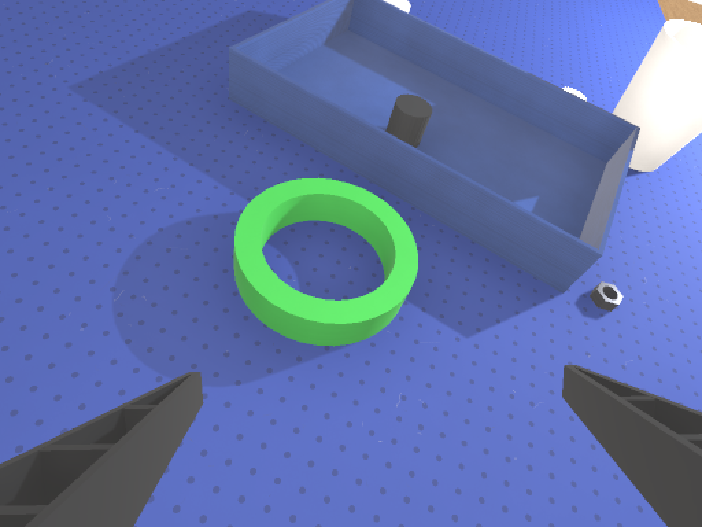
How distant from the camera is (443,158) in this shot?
0.36 m

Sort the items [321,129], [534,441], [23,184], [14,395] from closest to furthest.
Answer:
[14,395] → [534,441] → [23,184] → [321,129]

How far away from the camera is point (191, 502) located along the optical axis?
187 mm

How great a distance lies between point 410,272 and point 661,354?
174 mm

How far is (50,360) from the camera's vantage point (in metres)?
0.21

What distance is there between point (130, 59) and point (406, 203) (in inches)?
9.58

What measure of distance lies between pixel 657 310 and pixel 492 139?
181mm

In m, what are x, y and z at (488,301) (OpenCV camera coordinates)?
(0.086, 0.023, 0.284)

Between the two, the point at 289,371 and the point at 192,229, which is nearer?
the point at 289,371

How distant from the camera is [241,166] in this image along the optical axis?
0.31m

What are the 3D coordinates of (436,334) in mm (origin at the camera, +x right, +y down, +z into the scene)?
(49, 40, 261)

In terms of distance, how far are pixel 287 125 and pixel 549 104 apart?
0.758ft

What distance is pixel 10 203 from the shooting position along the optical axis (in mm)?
254

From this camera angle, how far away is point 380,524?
19.6 centimetres

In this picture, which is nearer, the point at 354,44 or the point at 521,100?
the point at 521,100

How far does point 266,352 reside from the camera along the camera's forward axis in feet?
0.76

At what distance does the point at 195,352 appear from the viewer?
225mm
